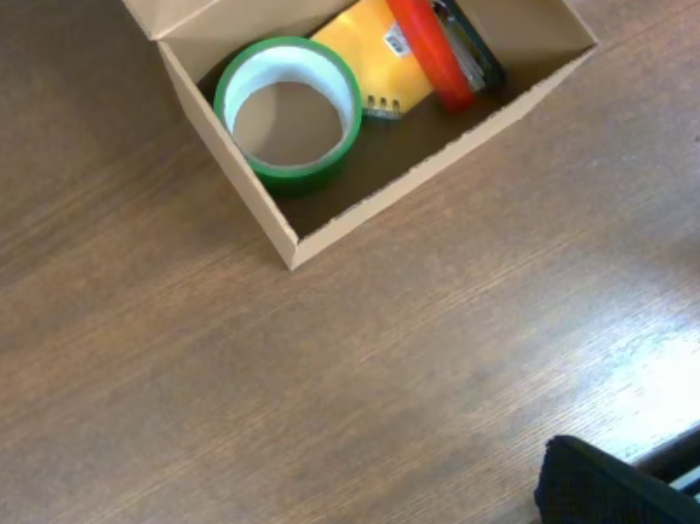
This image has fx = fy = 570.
| jaw alignment to the tape roll | Right: 0.01 meters, up: 0.03 meters. |
| gripper advance to level with the tape roll | 0.31 meters. |
